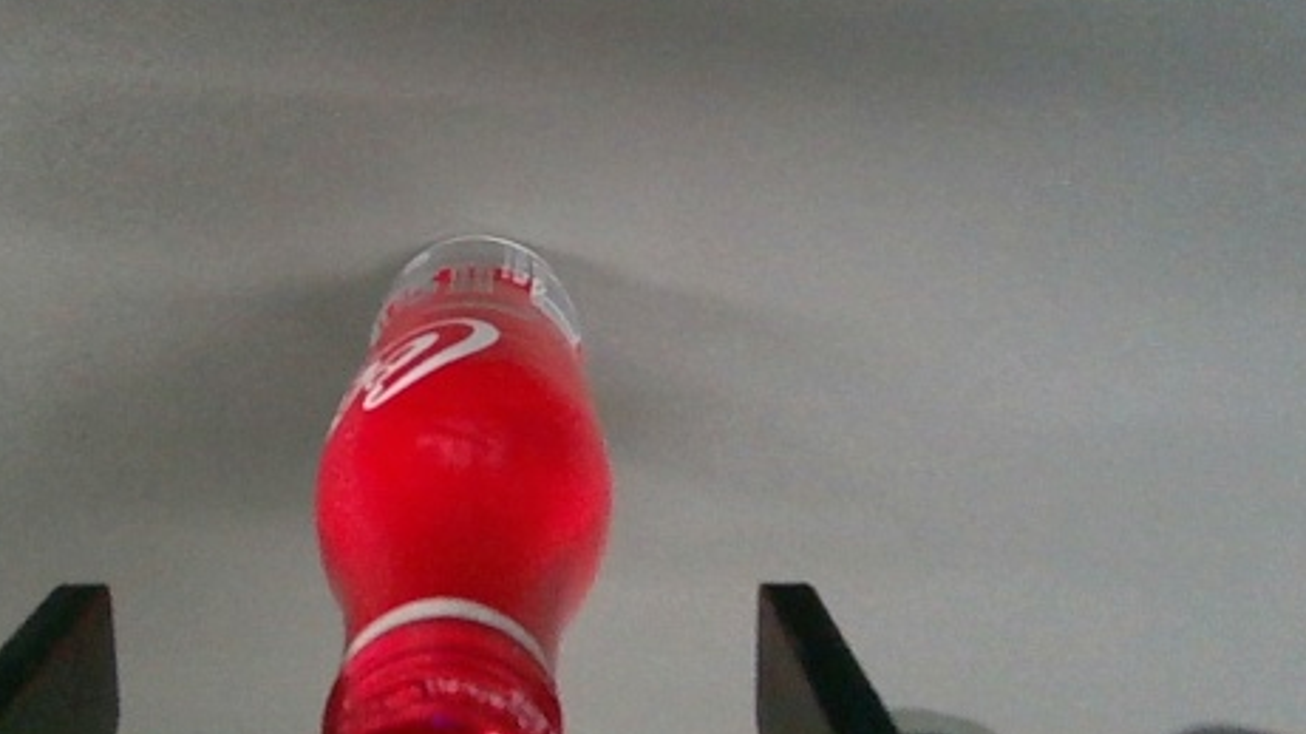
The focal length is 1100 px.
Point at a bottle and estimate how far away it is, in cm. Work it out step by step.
Location: (463, 497)
Endpoints: (326, 571), (592, 573)
Apparent size = sqrt((592 - 326)**2 + (573 - 571)**2) = 266 px
Real size ~ 4.0 cm
Distance = focal length * real size / apparent size = 1100 * 4.0 / 266 = 16.5 cm
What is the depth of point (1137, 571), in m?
0.310
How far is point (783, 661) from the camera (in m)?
0.121
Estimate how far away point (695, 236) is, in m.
0.290
